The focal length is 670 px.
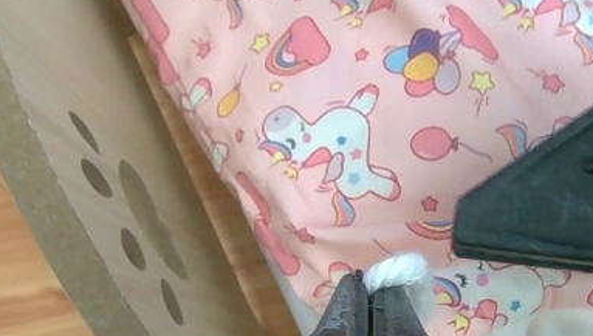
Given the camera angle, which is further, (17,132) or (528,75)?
(528,75)

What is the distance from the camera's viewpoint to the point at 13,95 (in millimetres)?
185

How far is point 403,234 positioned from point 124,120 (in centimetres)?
12.9

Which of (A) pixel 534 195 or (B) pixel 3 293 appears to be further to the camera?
(B) pixel 3 293

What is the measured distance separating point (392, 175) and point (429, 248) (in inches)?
1.29

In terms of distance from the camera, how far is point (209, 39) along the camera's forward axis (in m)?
0.347

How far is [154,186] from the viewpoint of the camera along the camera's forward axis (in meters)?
0.288

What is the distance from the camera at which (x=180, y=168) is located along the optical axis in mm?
366

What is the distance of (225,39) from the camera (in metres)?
0.342

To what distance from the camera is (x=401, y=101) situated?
27.4 cm

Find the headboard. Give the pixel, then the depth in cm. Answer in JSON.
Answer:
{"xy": [98, 188], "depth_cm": 21.2}

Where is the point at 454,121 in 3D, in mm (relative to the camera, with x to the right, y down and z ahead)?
(63, -18, 261)

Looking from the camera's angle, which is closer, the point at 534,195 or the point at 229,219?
the point at 534,195

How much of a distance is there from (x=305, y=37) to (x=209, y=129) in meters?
0.062

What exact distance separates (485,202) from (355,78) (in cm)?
13.8

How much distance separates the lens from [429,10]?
10.78 inches

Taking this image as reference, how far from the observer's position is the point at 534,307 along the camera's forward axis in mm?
225

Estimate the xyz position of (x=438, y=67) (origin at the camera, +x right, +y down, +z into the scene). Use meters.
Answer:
(0.058, -0.041, 0.270)
